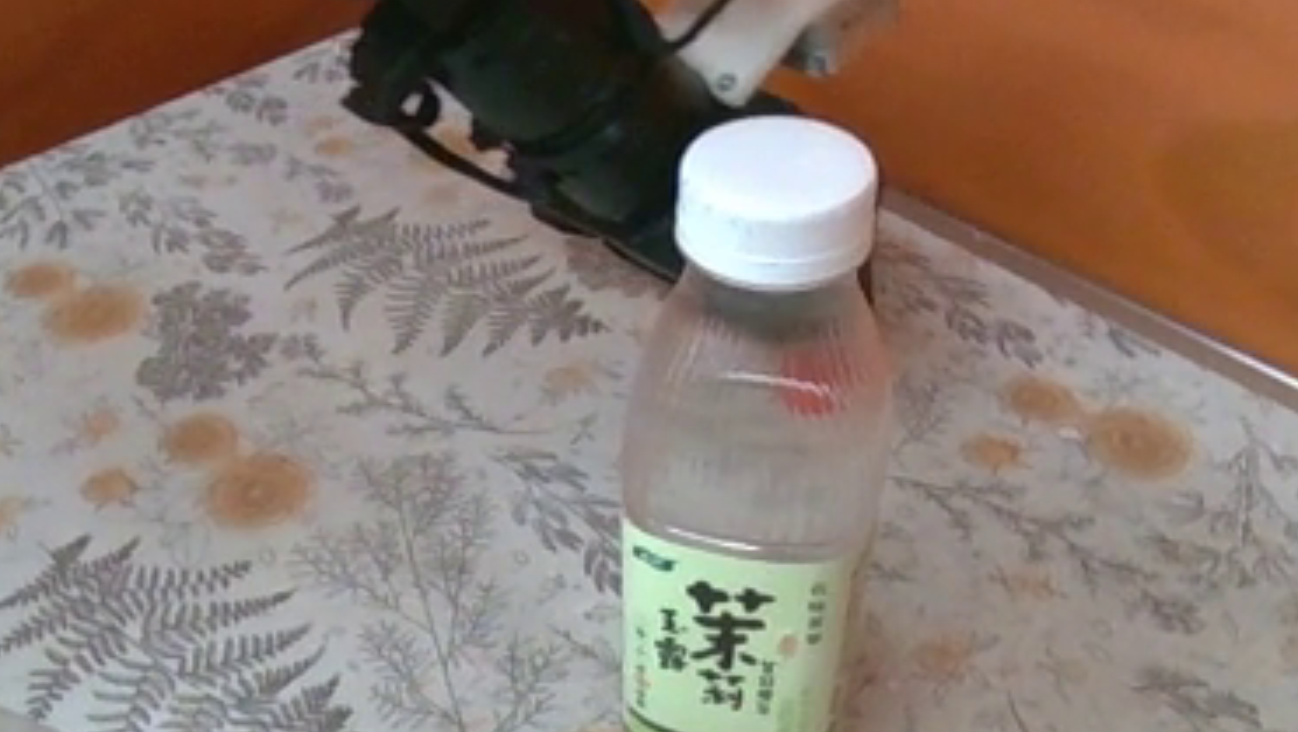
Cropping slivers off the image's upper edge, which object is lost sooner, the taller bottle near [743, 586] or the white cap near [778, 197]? the white cap
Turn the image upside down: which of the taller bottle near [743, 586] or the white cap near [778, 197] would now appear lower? the white cap
